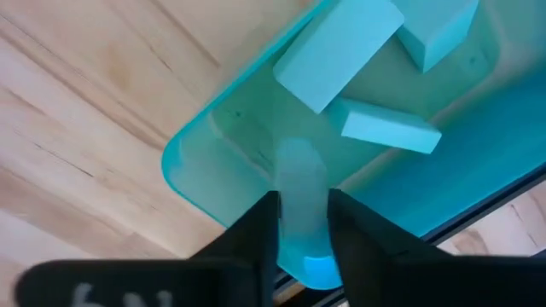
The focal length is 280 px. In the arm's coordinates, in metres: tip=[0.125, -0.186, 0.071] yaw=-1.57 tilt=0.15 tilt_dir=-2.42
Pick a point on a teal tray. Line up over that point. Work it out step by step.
Teal tray: pixel (420, 188)
Going straight down, the gripper lands at: (279, 125)
Offset right in the image ~ 0.090 m
Offset up in the image ~ -0.034 m
Image right, in the arm's axes = (cos(yaw), sin(yaw)) = (cos(-1.57), sin(-1.57)) = (0.001, -1.000)
Image up, in the arm's axes = (-sin(yaw), cos(yaw)) = (1.000, 0.001)
Move = offset right * image right + offset up * image up = 0.090 * (0.001, -1.000) + (-0.034) * (1.000, 0.001) = (-0.034, -0.090) m
Goal = tip + move = (0.125, -0.186) + (-0.034, -0.090) = (0.091, -0.276) m
Length of the move = sqrt((-0.034)**2 + (-0.090)**2) = 0.096 m
Lined up before moving (within 0.02 m)? 0.096 >= 0.02, so no
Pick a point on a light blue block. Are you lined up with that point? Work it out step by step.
Light blue block: pixel (432, 32)
Going straight down, the gripper lands at: (279, 125)
Offset right in the image ~ 0.075 m
Offset up in the image ~ 0.059 m
Image right, in the arm's axes = (cos(yaw), sin(yaw)) = (cos(-1.57), sin(-1.57)) = (0.001, -1.000)
Image up, in the arm's axes = (-sin(yaw), cos(yaw)) = (1.000, 0.001)
Move = offset right * image right + offset up * image up = 0.075 * (0.001, -1.000) + 0.059 * (1.000, 0.001) = (0.059, -0.075) m
Goal = tip + move = (0.125, -0.186) + (0.059, -0.075) = (0.184, -0.261) m
Length of the move = sqrt(0.059**2 + (-0.075)**2) = 0.095 m
Lined up (within 0.02 m)? 0.095 >= 0.02, so no
